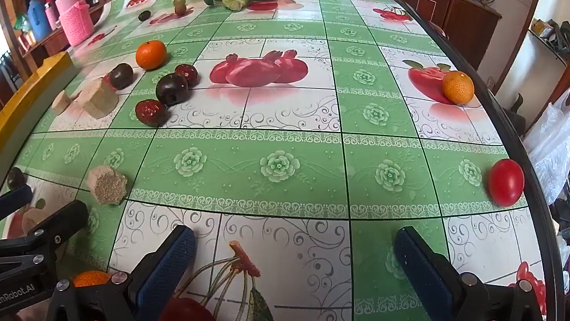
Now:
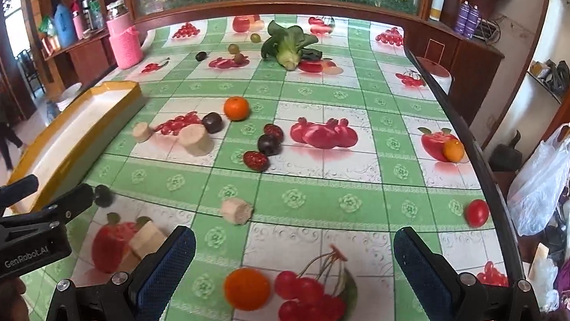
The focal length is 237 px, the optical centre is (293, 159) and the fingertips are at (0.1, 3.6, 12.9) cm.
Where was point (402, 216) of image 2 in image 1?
[377, 189]
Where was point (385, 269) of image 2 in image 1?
[335, 294]
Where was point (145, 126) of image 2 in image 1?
[62, 95]
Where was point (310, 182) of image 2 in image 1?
[219, 135]
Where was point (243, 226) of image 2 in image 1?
[118, 207]
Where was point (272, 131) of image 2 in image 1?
[181, 72]
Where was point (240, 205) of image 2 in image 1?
[104, 176]
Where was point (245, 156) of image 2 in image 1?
[137, 107]
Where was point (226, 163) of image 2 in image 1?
[123, 122]
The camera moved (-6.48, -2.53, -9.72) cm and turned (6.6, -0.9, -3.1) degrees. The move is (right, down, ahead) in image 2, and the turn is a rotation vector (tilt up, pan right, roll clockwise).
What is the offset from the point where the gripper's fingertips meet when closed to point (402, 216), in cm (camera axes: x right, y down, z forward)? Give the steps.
Same point in image 1: (377, 189)
Lens distortion: too large to triangulate
Estimated depth ≈ 22.1 cm
Right of the camera ≈ 11.3 cm
Down from the camera ≈ 5.9 cm
Offset = (right, down, depth) − fingertips = (11.3, 5.9, 22.1) − (0.1, 3.6, 12.9) = (11.2, 2.3, 9.2) cm
Would closing now pinch that exact spot? no
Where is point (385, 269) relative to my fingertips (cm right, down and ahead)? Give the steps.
Same point in image 1: (335, 294)
Lens distortion: too large to triangulate
Estimated depth ≈ 18.3 cm
Right of the camera ≈ 8.2 cm
Down from the camera ≈ 9.8 cm
Offset = (right, down, depth) − fingertips = (8.2, 9.8, 18.3) − (0.1, 3.6, 12.9) = (8.1, 6.2, 5.4) cm
Would closing now pinch that exact spot? no
